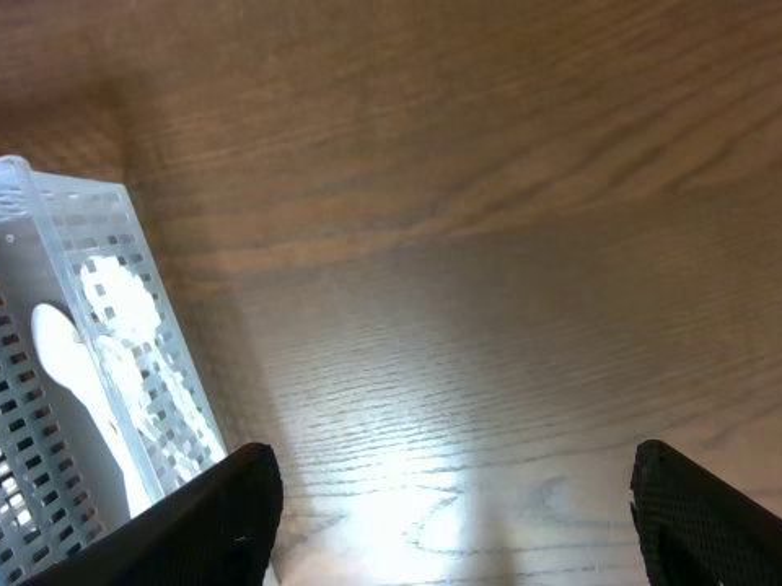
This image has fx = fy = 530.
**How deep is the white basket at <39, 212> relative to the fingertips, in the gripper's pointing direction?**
About 7.1 inches.

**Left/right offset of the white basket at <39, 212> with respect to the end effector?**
Left by 8.0 inches.

